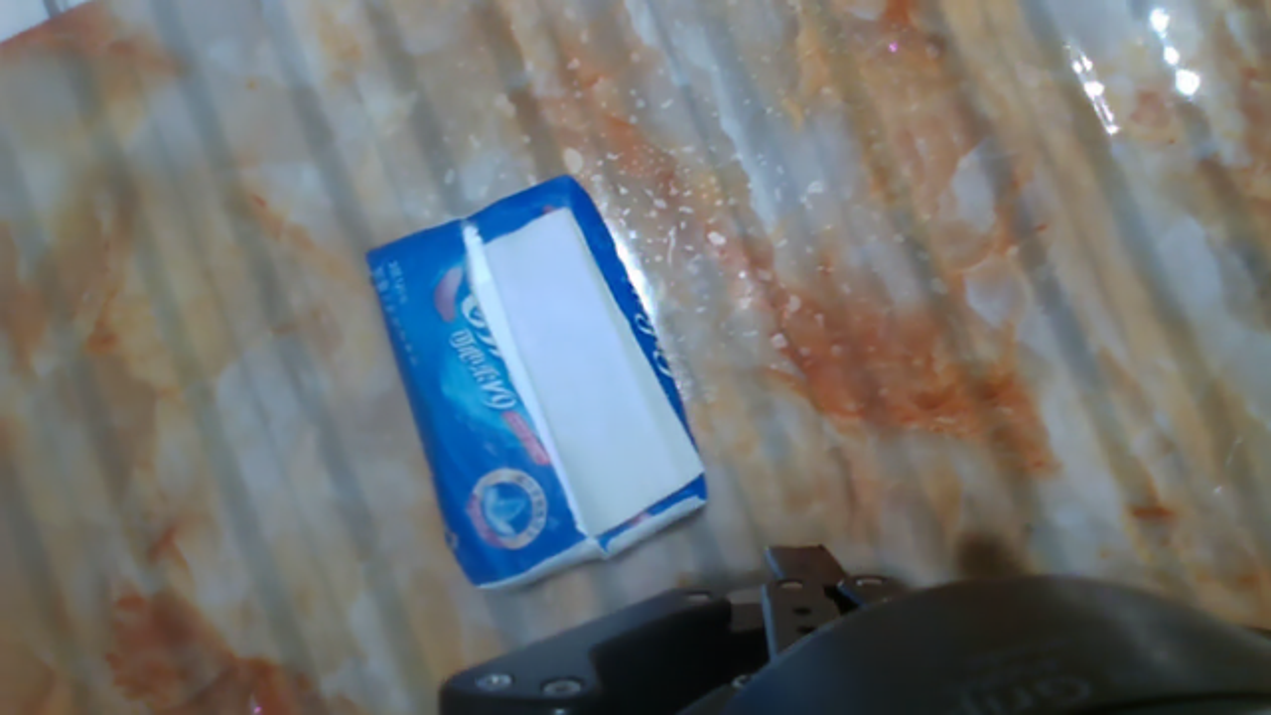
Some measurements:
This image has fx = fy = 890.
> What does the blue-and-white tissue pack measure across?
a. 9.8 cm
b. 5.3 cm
a.
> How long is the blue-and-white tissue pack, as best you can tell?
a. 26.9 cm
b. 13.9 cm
b.
